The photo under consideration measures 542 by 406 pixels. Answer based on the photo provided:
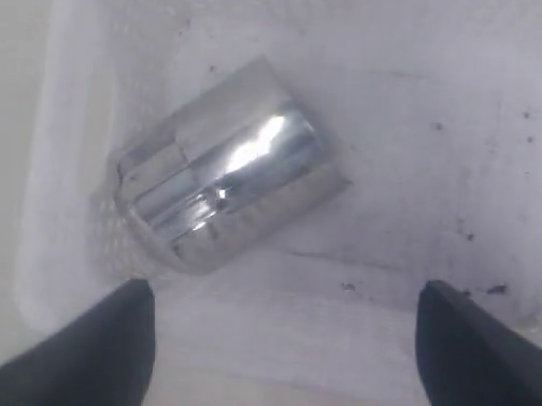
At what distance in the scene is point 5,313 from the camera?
11.70 inches

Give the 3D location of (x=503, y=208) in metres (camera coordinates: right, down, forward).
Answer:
(0.111, 0.003, 0.251)

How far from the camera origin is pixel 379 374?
19.4 cm

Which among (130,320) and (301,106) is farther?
(301,106)

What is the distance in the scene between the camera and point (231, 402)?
277mm

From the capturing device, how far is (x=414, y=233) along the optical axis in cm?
25.7

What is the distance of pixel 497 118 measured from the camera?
0.825 ft

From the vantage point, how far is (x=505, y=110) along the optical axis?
251 mm

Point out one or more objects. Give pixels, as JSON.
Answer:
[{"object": "cup", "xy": [228, 180]}]

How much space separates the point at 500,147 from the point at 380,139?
0.187 ft

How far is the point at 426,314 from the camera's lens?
0.113 metres

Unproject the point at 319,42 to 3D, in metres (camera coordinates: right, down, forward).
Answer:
(0.025, -0.081, 0.264)

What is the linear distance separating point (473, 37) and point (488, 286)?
0.119m

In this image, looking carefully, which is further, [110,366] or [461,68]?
[461,68]

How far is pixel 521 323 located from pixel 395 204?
81 mm

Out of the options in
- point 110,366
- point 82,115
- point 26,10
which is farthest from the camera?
point 26,10

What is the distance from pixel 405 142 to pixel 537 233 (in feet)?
0.246

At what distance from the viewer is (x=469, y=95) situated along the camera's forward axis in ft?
0.831
